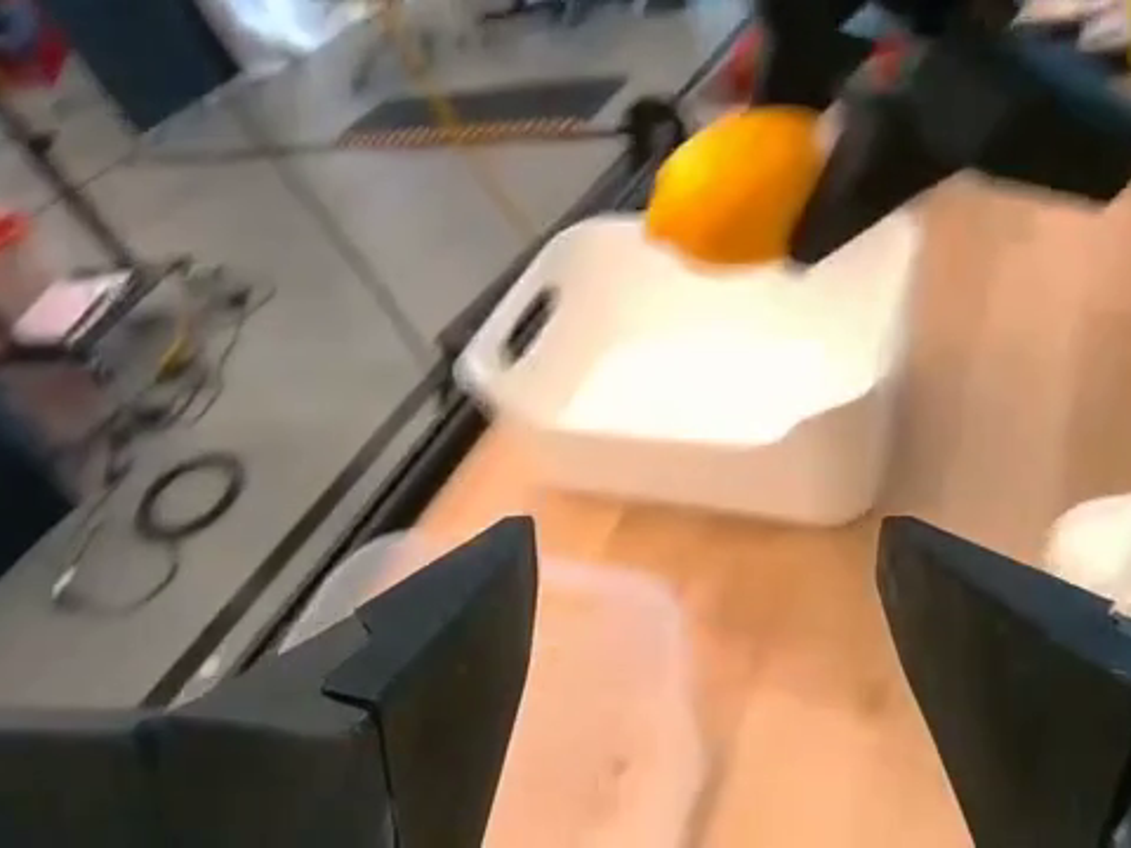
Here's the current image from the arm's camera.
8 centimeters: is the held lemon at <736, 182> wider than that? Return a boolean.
False
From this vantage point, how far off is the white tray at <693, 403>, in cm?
41.9 centimeters.
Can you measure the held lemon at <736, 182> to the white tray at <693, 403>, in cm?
17.1 centimeters.
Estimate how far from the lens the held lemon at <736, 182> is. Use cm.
26.3 centimeters.
